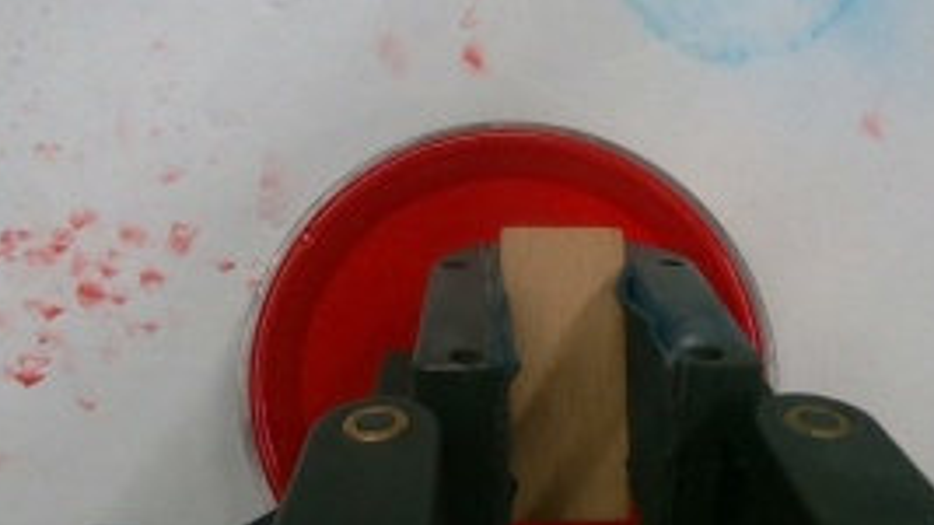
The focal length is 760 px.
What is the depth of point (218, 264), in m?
0.13
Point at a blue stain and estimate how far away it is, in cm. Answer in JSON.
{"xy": [743, 1], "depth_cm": 13.5}
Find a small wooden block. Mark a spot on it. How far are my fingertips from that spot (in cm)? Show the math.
Where the fingertips would meet: at (551, 328), depth ~ 10.8 cm
Small wooden block: at (561, 264), depth ~ 10.0 cm
Ahead = object depth - fingertip depth = 10.0 - 10.8 = -0.8 cm
Right of the fingertips ~ 0.1 cm
Down from the fingertips ~ -0.8 cm
Total distance = sqrt(ahead**2 + right**2 + down**2) = sqrt((-0.8)**2 + 0.1**2 + (-0.8)**2) = 1.1 cm
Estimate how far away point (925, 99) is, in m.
0.13
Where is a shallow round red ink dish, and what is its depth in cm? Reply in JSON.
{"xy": [484, 176], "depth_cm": 11.7}
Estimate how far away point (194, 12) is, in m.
0.13
